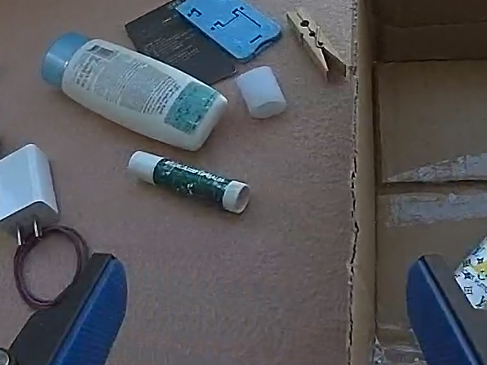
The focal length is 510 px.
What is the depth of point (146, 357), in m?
0.223
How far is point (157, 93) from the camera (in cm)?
28.4
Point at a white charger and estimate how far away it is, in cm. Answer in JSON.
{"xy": [24, 178], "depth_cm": 27.6}
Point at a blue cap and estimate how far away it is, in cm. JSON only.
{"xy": [55, 60], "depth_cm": 32.1}
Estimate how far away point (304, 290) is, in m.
0.226
